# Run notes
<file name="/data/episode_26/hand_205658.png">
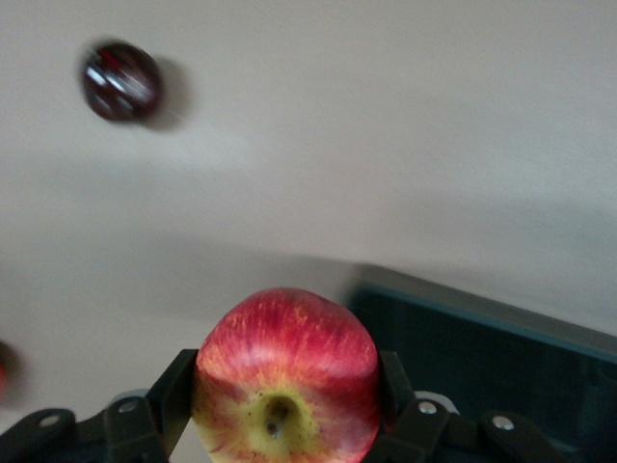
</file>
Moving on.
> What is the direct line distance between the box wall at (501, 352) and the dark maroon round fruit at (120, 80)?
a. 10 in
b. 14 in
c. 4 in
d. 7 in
b.
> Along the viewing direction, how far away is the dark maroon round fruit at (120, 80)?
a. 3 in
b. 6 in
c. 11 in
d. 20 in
c.
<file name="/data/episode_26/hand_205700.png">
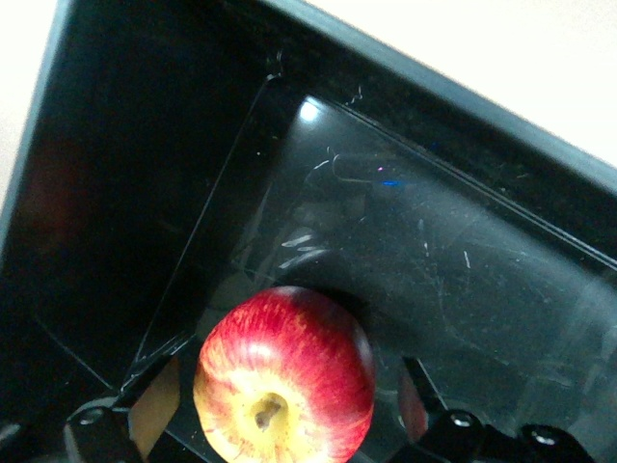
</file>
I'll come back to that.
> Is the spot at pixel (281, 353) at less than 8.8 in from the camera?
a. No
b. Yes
b.
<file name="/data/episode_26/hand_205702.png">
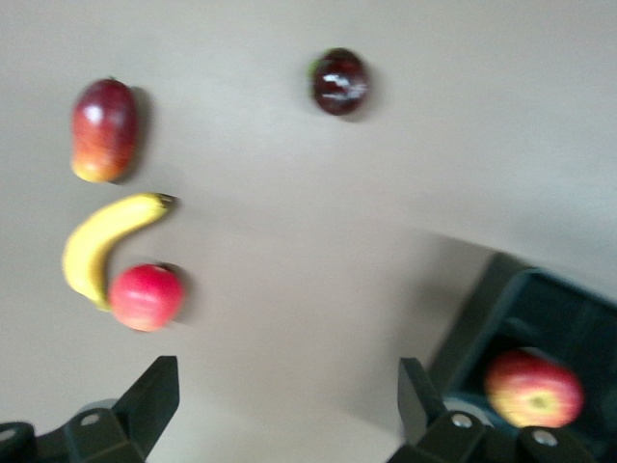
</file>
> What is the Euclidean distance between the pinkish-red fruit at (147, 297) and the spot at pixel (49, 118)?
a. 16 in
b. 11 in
b.
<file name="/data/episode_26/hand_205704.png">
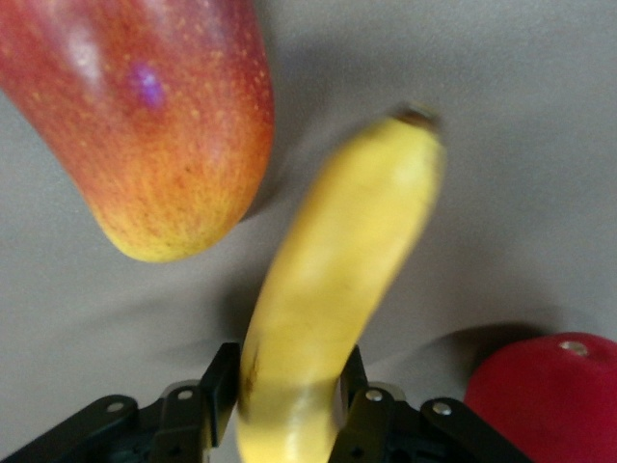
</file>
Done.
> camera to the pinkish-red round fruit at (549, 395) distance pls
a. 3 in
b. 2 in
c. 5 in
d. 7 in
c.
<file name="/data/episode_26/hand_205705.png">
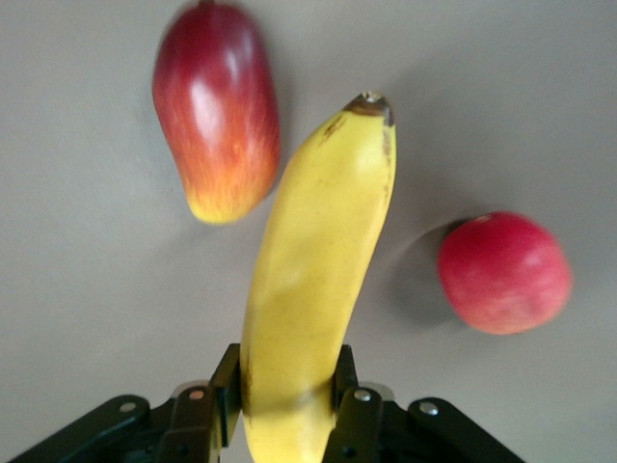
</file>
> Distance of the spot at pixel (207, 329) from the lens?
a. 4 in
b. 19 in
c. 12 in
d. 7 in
c.
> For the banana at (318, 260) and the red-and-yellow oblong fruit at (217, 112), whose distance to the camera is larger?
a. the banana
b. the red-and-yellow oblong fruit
b.
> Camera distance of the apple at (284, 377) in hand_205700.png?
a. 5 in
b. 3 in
a.
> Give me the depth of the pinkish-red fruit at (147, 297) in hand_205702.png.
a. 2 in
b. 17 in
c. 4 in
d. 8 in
b.
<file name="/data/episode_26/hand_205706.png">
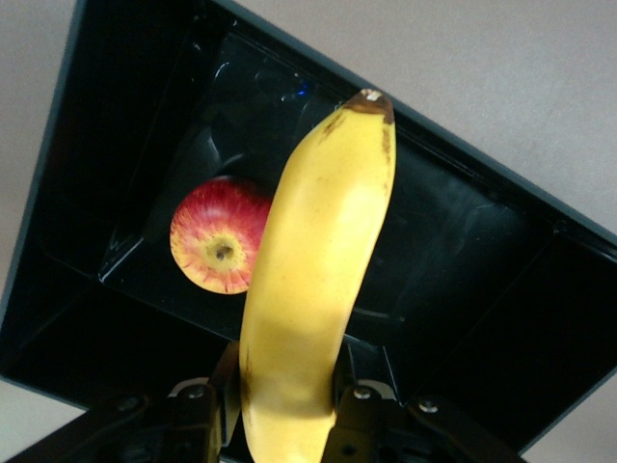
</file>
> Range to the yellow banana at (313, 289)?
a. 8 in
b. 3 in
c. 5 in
c.
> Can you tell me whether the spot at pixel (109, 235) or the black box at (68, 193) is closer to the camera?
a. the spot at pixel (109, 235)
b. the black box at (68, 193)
b.
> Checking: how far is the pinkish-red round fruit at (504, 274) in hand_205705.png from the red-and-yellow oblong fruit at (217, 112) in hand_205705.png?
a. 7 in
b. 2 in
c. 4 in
a.
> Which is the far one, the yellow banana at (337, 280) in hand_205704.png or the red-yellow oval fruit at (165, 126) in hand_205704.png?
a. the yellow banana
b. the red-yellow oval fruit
a.
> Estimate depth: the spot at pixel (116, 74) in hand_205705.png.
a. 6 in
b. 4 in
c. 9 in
c.
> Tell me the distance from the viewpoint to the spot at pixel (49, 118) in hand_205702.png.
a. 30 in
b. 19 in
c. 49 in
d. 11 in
b.
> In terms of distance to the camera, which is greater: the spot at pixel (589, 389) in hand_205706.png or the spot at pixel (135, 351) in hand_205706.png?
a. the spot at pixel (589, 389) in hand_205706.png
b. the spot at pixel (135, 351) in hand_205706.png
b.
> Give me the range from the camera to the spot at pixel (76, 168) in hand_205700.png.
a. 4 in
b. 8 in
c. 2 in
a.
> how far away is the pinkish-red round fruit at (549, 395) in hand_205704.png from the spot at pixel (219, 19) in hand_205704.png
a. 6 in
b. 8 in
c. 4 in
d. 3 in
a.
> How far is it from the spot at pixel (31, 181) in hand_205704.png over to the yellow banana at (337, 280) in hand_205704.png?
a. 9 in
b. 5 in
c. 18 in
b.
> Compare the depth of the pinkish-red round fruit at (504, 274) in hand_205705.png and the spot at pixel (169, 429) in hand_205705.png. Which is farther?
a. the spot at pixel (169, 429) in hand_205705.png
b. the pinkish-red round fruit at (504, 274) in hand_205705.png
b.
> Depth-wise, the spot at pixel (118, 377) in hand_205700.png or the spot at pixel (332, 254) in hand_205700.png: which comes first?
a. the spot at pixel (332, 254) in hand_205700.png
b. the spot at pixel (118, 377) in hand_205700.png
a.
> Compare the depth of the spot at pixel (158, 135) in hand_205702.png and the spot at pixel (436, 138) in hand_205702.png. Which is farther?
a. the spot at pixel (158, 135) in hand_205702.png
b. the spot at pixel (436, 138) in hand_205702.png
a.
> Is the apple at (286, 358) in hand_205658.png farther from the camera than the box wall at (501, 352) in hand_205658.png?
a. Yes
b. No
b.
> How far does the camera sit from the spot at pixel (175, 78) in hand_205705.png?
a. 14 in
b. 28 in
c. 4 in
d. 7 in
d.
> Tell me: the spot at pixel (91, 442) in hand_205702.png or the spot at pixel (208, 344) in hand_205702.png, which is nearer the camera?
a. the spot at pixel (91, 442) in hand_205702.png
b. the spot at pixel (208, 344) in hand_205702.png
a.
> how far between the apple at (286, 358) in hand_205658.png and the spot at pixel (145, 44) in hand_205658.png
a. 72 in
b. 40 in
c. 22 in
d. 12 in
d.
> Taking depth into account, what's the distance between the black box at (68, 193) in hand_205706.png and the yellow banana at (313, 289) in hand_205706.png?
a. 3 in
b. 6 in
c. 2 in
b.
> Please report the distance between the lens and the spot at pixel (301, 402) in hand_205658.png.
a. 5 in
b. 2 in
a.
